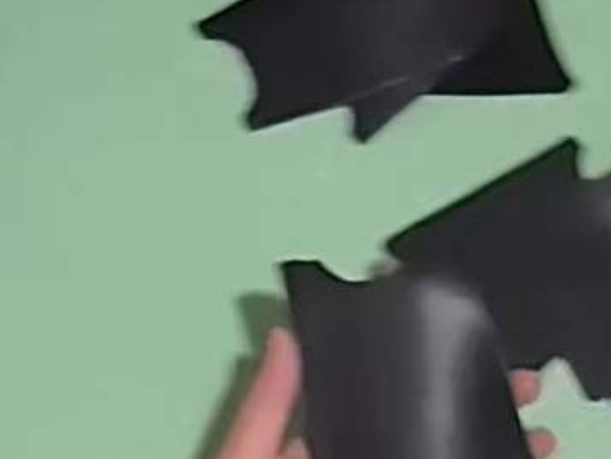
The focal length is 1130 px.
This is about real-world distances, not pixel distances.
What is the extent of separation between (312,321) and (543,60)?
227 millimetres

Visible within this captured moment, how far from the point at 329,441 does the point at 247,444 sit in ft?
0.105

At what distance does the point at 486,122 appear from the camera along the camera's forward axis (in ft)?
1.908

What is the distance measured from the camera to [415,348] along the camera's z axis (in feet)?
1.498

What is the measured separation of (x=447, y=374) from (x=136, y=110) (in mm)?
226

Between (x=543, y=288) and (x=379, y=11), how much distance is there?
17.3 centimetres

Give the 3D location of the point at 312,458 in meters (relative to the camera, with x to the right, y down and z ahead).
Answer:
(0.002, 0.089, 0.453)

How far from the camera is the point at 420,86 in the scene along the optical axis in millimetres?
588

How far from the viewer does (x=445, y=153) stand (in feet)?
1.877

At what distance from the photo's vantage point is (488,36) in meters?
0.600

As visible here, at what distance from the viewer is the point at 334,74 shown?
0.589 m

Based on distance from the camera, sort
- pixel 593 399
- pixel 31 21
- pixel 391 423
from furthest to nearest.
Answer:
pixel 31 21, pixel 593 399, pixel 391 423

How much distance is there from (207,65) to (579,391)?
0.241 metres

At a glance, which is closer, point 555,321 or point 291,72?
point 555,321

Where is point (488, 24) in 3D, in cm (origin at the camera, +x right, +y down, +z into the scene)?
(9.8, -10.9, 60.3)

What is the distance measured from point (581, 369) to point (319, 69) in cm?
19.7

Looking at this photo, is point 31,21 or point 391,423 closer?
point 391,423

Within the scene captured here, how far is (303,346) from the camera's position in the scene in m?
0.455

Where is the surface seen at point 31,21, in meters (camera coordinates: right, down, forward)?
(-0.145, -0.110, 0.581)

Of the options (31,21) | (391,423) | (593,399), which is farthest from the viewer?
(31,21)

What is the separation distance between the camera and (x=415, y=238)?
55.2cm

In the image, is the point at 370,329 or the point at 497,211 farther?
the point at 497,211

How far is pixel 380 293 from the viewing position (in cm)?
46.6
